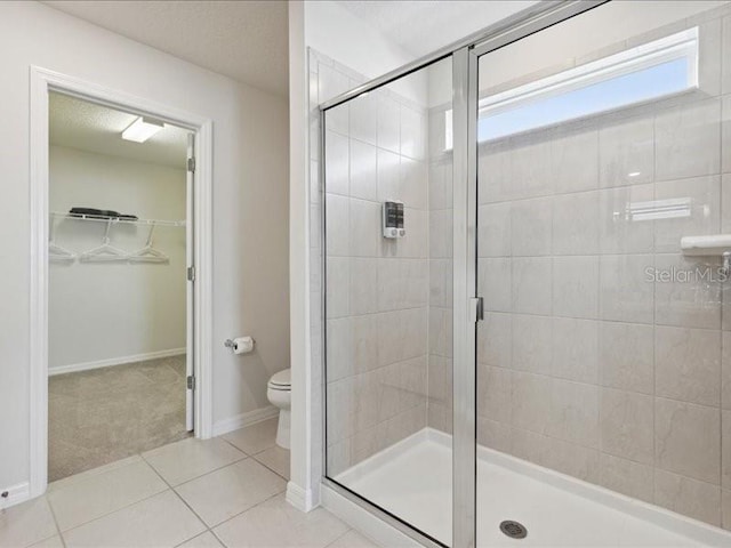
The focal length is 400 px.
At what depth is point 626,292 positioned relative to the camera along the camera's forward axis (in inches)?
69.8

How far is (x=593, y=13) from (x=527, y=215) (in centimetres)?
93

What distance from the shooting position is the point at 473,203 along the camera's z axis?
1.43 m

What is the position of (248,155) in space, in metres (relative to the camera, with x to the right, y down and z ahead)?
(-0.84, -0.85, 2.84)

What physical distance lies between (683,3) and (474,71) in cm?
101

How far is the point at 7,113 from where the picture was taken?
1.85 meters

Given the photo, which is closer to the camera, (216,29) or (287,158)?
(216,29)

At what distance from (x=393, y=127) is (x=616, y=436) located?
5.88ft

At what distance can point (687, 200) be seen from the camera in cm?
160

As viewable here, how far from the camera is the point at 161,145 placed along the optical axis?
4.14 m

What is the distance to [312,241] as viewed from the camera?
74.1 inches

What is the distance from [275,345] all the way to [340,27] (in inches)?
84.1

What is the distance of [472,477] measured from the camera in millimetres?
1469

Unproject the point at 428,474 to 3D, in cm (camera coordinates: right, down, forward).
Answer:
(29, 91, 180)

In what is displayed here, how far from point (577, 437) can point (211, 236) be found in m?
2.40

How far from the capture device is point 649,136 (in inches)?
66.2

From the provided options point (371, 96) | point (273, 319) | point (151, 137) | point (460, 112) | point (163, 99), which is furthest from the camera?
point (151, 137)

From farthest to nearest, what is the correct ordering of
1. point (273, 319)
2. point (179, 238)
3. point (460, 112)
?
point (179, 238) > point (273, 319) > point (460, 112)

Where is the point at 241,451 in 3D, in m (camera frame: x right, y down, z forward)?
(-0.76, 1.09, 2.43)

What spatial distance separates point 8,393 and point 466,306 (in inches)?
84.0

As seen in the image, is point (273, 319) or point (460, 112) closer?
point (460, 112)

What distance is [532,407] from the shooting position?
2086mm

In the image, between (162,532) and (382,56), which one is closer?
(162,532)
